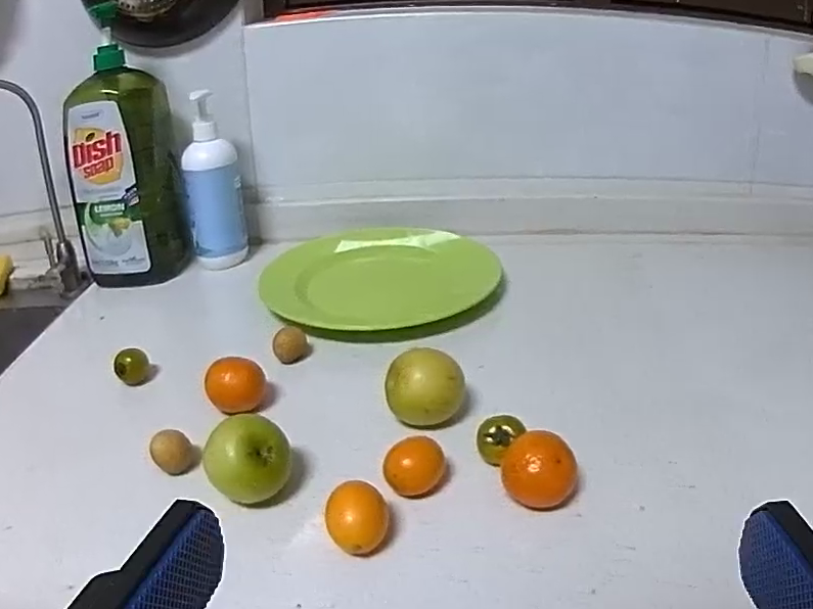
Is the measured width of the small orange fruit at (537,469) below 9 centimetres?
Yes
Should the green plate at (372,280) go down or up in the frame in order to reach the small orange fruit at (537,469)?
down
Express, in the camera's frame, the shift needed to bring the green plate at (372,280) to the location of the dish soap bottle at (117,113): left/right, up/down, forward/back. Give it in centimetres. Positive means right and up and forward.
-24.7, 16.0, -7.7
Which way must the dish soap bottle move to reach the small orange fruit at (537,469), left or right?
right
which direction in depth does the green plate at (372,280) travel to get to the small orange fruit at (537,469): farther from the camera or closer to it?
closer
